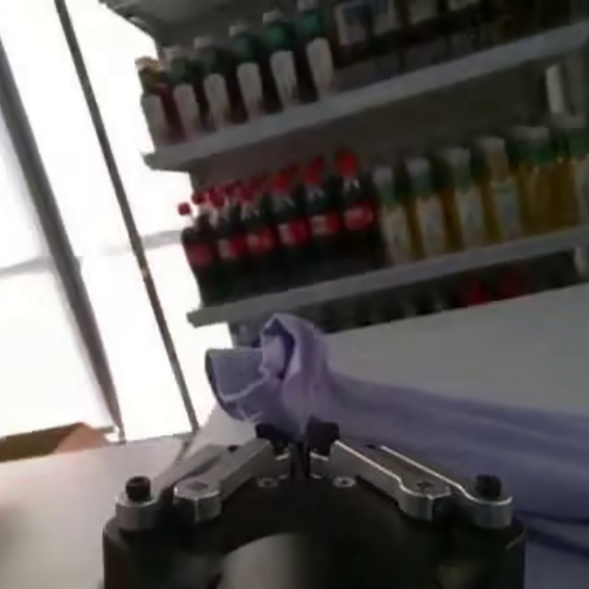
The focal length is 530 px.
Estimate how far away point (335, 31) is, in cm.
103.9
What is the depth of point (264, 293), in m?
1.16
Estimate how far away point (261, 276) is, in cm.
117.3
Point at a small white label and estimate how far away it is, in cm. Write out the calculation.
Location: (250, 79)
Endpoints: (247, 63), (254, 116)
Apparent size = sqrt((254 - 247)**2 + (116 - 63)**2) = 53 px
Real size ~ 10.6 cm
Distance = focal length * real size / apparent size = 530 * 10.6 / 53 = 106.0 cm
